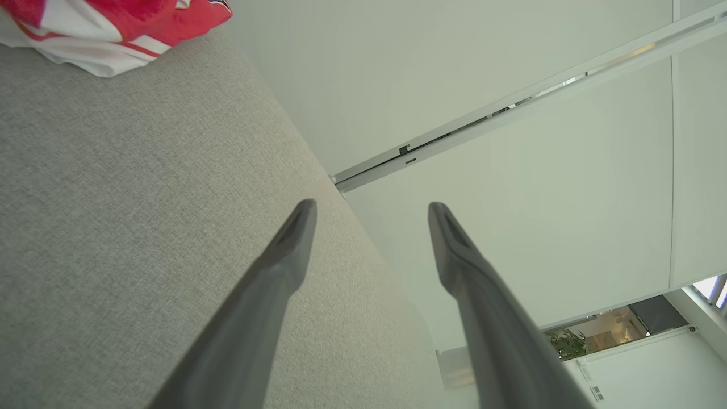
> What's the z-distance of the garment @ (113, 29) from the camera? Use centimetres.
15.3 centimetres.
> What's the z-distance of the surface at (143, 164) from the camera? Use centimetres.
19.2 centimetres.
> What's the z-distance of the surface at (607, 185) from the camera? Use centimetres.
87.4 centimetres.
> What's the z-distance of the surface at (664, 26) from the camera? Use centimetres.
63.4 centimetres.
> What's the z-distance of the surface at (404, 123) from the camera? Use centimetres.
80.4 centimetres.
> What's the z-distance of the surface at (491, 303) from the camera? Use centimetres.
6.7 centimetres.
